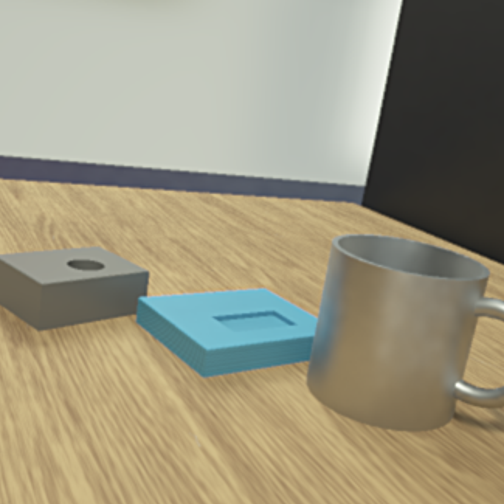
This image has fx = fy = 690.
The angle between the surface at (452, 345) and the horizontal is 90°.
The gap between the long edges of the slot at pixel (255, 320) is 2.4 cm.
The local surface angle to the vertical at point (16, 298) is 0°.
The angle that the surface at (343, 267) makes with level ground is 90°.
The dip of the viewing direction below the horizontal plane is 14°.
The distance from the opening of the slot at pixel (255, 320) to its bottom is 0.3 cm.
